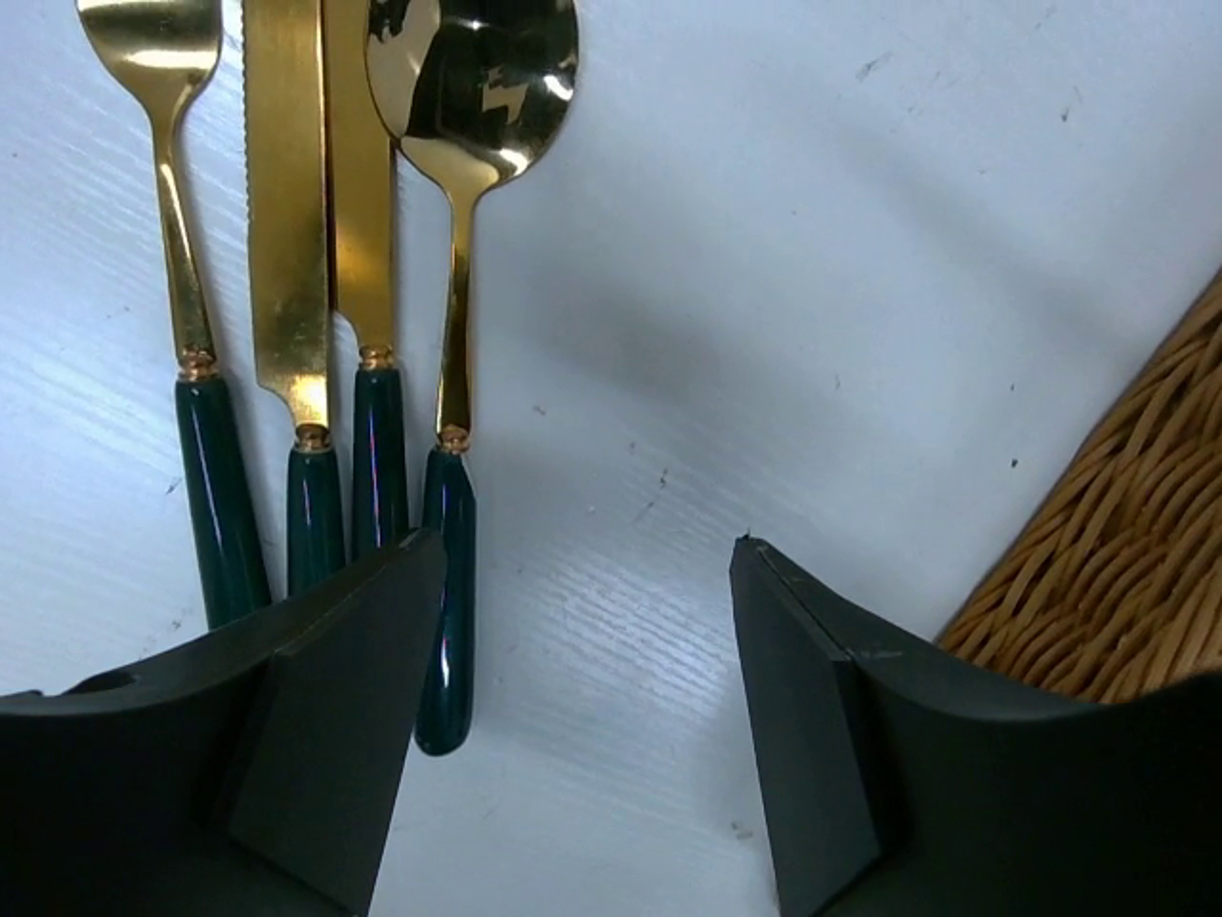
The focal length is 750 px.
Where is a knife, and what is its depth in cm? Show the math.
Location: (287, 86)
Edges: (252, 297), (329, 294)
Size in the image = √((329 - 252)² + (297 - 294)²) = 77 px
Actual size ≈ 1.6 cm
Distance = focal length · actual size / size in the image = 750 · 1.6 / 77 = 15.6 cm
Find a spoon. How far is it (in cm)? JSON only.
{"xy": [472, 77], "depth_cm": 14.8}
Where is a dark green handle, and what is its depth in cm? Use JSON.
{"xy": [443, 721], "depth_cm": 18.8}
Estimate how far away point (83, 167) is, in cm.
14.3
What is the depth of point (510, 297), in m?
0.165
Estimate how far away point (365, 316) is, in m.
0.159
